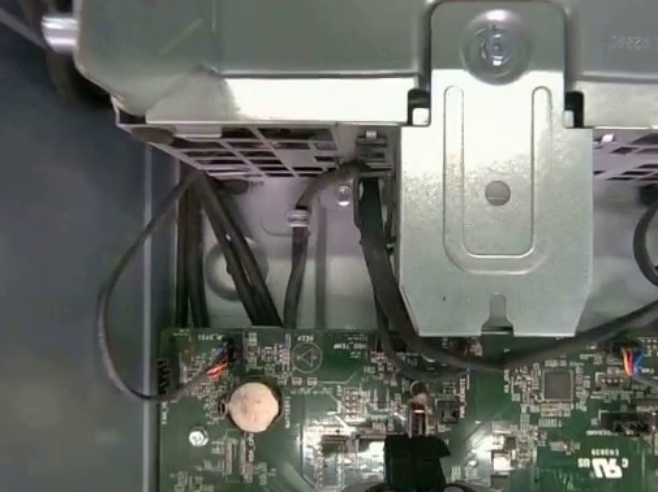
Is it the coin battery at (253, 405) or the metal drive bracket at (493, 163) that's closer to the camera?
metal drive bracket

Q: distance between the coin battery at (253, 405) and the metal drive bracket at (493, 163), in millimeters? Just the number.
135

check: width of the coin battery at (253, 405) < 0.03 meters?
Yes.

